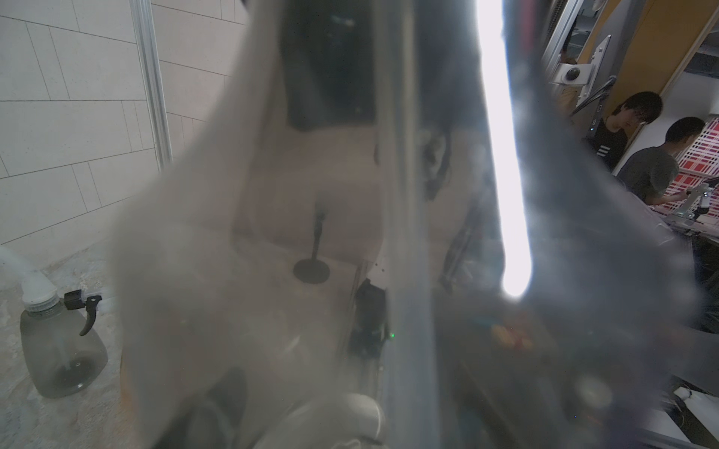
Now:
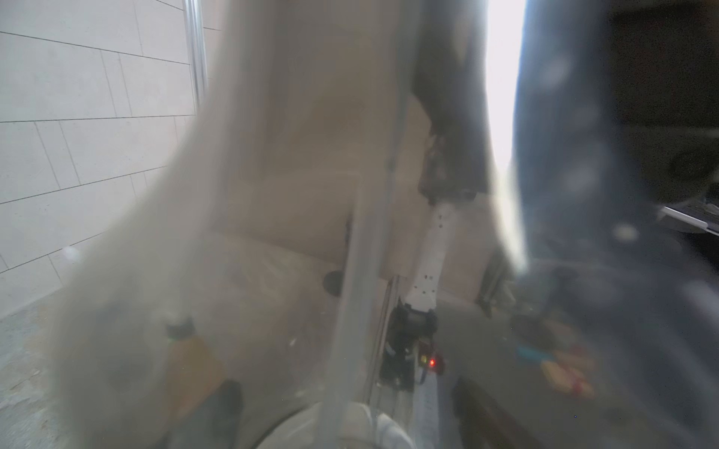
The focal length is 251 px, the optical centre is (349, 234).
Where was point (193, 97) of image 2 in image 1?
[143, 80]
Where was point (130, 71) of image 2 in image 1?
[64, 48]
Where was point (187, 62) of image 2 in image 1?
[133, 41]
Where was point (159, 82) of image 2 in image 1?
[102, 62]
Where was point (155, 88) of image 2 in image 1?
[97, 69]
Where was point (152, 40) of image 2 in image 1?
[90, 14]
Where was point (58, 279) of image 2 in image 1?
out of view
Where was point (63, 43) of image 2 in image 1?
out of view
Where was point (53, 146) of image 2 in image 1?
out of view
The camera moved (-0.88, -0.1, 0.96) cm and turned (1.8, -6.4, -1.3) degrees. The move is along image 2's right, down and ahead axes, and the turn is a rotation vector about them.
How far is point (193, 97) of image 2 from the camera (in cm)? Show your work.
In image 1: (143, 80)
Lens distortion: small, but non-square pixels can throw off triangulation
Estimated depth ≈ 75.3 cm
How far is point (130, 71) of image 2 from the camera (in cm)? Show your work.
In image 1: (64, 48)
Lens distortion: small, but non-square pixels can throw off triangulation
Estimated depth ≈ 58.7 cm
